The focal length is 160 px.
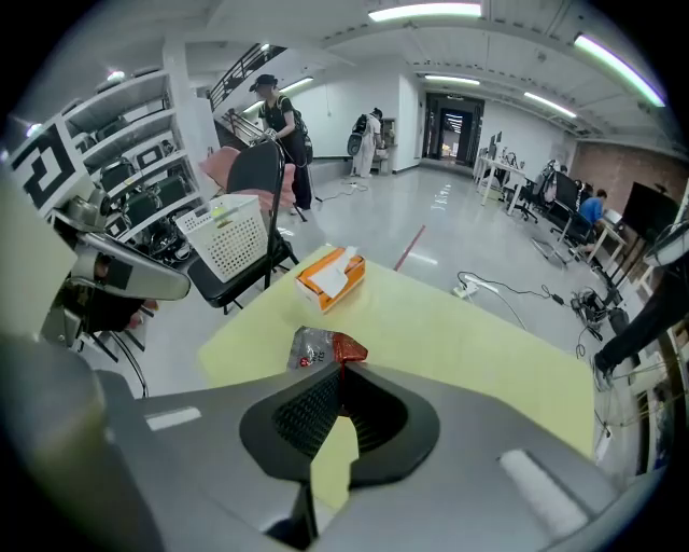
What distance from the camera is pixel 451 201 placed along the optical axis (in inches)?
82.88

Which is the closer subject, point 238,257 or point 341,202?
point 238,257

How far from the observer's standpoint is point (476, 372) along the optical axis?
9.53 inches

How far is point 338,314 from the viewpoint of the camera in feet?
1.182

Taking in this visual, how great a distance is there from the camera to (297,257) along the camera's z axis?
1.256m

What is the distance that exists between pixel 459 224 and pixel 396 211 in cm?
72.9

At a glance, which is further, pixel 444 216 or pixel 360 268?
pixel 444 216

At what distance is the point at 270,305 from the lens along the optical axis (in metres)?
0.384

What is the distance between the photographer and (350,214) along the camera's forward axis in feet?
5.863

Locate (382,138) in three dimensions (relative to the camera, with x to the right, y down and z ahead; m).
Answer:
(0.828, -3.139, 2.875)

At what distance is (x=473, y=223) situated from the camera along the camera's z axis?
5.176 feet

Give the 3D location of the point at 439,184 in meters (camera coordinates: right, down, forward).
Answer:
(1.924, -1.948, 2.759)

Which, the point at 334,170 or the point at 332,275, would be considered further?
the point at 334,170

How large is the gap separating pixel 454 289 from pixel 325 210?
1647 millimetres

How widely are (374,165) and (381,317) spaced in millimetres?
4159

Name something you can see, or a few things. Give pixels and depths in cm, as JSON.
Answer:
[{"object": "foil packet", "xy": [320, 348], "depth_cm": 12.4}]

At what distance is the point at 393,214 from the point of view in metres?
1.741

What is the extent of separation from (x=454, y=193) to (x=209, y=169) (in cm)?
344.1
